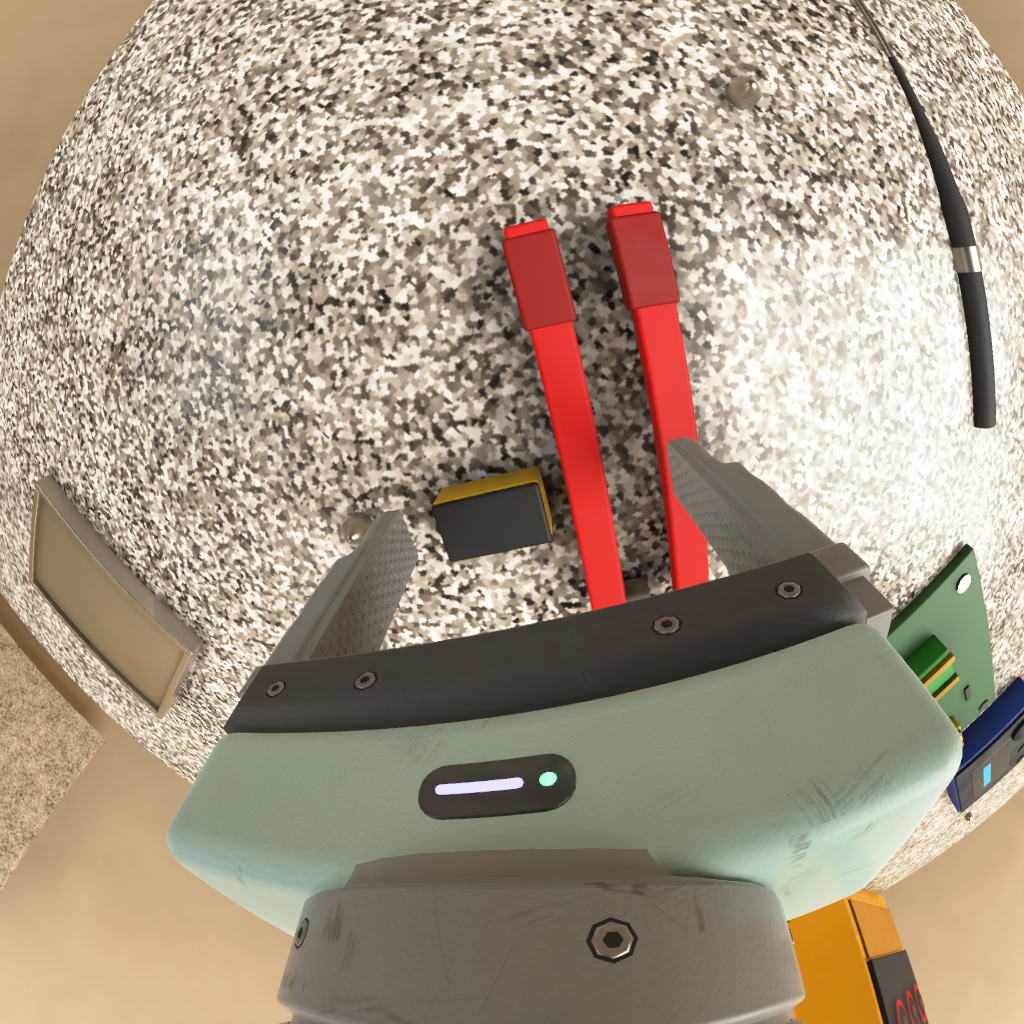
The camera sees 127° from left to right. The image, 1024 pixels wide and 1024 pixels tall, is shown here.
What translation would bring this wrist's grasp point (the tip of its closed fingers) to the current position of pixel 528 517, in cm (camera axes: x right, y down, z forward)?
(-0.3, 0.7, 1.9)

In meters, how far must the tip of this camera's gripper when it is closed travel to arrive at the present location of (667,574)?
0.10

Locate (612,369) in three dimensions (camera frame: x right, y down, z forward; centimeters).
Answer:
(4.6, -6.5, 20.1)

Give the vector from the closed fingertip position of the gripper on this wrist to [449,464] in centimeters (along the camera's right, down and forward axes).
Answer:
(-4.1, -1.9, 3.9)

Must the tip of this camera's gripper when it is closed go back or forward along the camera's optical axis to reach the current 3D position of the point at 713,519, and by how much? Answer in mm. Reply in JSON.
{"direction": "back", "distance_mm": 54}

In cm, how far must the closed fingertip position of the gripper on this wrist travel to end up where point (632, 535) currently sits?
7.3

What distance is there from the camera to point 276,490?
0.23m

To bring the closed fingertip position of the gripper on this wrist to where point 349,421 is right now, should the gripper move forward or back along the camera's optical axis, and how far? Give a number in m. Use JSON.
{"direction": "forward", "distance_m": 0.033}

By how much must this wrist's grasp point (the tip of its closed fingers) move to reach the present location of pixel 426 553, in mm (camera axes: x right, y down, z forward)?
(-56, 26, 59)

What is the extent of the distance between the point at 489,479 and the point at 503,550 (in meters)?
0.04

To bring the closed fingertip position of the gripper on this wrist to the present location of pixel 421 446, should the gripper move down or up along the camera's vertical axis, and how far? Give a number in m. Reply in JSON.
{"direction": "up", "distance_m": 0.028}

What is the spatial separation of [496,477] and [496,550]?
0.04m

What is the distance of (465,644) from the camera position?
7.6cm

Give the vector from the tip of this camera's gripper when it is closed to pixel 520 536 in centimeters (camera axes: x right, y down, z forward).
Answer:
(-0.6, 1.5, 2.3)

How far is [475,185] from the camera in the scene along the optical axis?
0.560ft

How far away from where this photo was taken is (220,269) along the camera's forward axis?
187 millimetres

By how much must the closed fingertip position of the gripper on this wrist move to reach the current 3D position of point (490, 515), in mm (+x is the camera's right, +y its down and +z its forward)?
(-19, 6, 20)

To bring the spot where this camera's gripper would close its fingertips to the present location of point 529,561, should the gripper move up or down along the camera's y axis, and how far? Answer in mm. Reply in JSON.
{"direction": "down", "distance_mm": 30}

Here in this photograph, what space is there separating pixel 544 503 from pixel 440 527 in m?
0.05

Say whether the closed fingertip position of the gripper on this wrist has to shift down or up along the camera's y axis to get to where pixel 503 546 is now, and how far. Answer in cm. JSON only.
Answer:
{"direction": "down", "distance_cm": 2.0}
